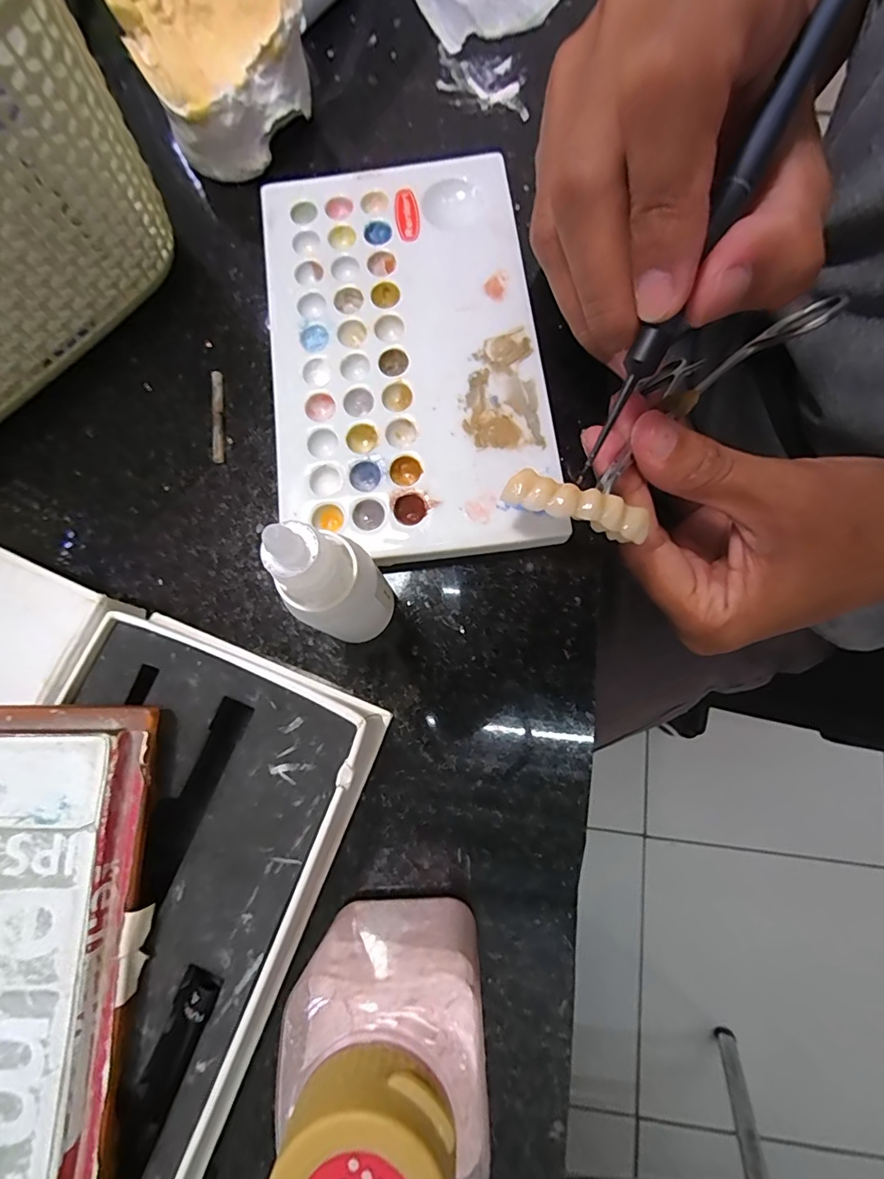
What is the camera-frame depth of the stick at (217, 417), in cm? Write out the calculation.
Opposite edges: (217, 371), (218, 464)
True span across the view: about 3.4 cm
Span in pixels = sqrt((218 - 217)^2 + (464 - 371)^2) = 93 px
Focal length: about 490 px
Distance = focal length * true span / span in pixels = 490 * 3.4 / 93 = 17.9 cm
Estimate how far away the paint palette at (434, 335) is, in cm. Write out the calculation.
Opposite edges: (375, 169), (429, 560)
True span across the view: about 14.2 cm
Span in pixels = sqrt((429 - 375)^2 + (560 - 169)^2) = 395 px
Distance = focal length * true span / span in pixels = 490 * 14.2 / 395 = 17.6 cm
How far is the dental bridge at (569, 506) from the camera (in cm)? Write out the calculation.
Opposite edges: (507, 482), (650, 531)
True span across the view: about 4.3 cm
Span in pixels = sqrt((650 - 507)^2 + (531 - 482)^2) = 151 px
Distance = focal length * true span / span in pixels = 490 * 4.3 / 151 = 14.0 cm
